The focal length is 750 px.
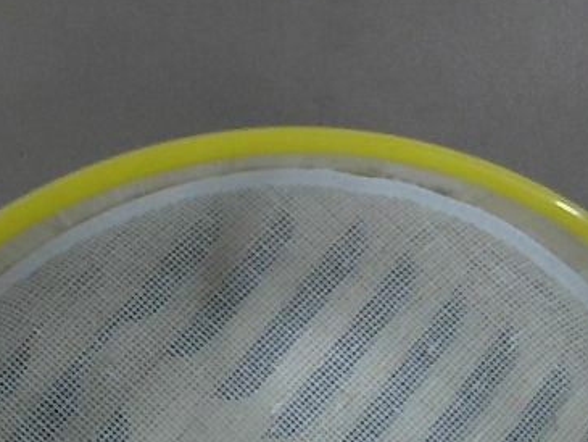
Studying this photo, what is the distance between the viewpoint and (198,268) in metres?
0.180

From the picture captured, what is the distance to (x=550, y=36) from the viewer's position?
0.243 meters

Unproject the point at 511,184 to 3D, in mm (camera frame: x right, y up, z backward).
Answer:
(45, 7, -160)

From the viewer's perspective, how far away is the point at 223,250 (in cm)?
18.1

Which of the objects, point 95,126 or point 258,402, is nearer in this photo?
point 258,402

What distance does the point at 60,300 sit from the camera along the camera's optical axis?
17.1 centimetres

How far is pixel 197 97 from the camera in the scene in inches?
8.78

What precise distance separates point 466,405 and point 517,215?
0.050m

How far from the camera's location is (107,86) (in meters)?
0.220

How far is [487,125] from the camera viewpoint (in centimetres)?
23.3

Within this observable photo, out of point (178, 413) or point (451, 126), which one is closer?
point (178, 413)

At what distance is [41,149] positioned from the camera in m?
0.213

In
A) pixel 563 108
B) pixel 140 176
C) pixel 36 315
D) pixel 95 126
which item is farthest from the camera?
pixel 563 108

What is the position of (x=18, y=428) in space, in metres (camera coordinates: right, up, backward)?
(-0.064, -0.048, -0.168)

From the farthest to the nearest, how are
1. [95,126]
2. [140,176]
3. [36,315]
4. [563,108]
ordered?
[563,108] > [95,126] > [36,315] > [140,176]

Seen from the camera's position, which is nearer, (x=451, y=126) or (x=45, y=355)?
(x=45, y=355)

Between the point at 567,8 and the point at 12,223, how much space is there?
18.6cm

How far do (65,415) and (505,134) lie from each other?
151 millimetres

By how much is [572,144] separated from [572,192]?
0.050ft

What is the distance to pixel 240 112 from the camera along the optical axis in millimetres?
224

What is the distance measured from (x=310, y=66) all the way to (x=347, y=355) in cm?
9.1

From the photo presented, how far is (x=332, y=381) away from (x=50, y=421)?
69 millimetres

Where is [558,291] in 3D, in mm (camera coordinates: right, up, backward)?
(64, -17, -184)
